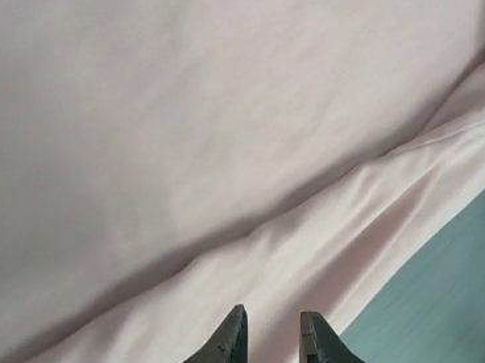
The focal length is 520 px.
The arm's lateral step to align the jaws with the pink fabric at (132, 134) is 4.2 cm to the left.
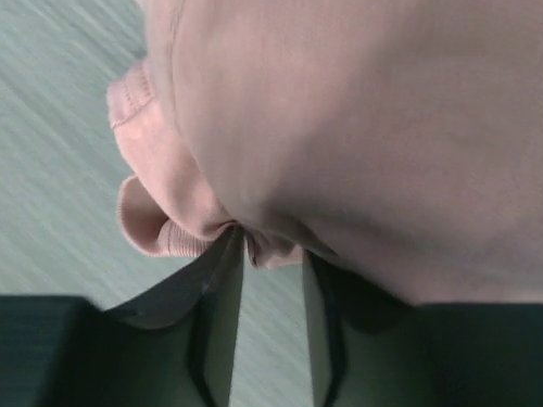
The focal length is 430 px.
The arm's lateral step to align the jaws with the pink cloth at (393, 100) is 3.0 cm to the right.
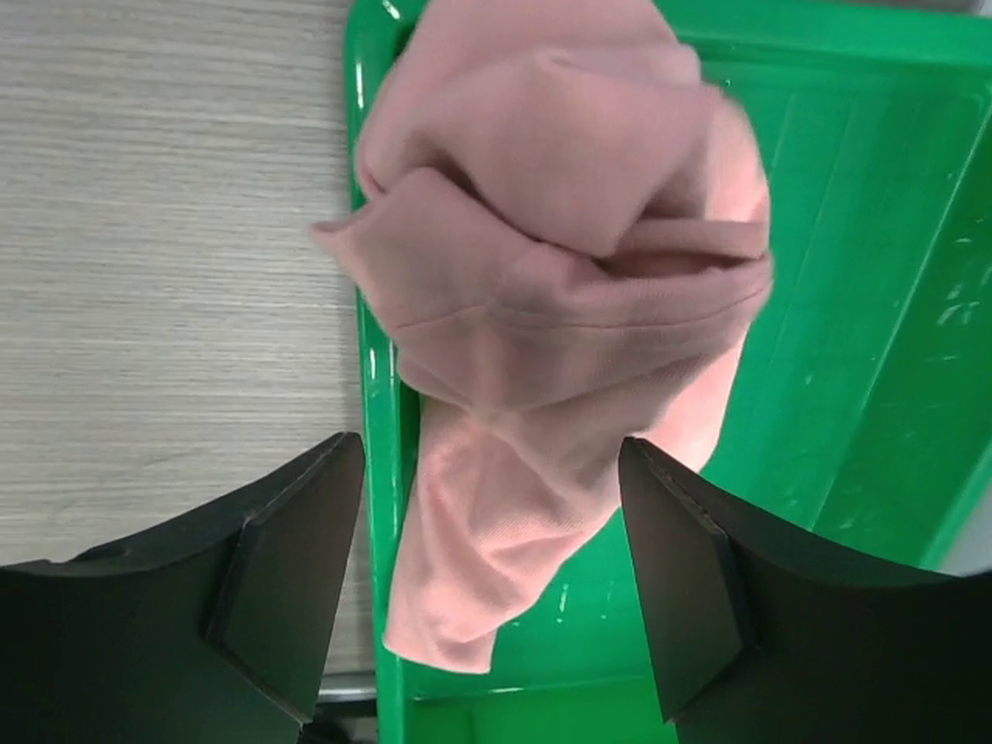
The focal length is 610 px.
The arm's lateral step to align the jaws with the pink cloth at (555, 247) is 1.2 cm to the right.
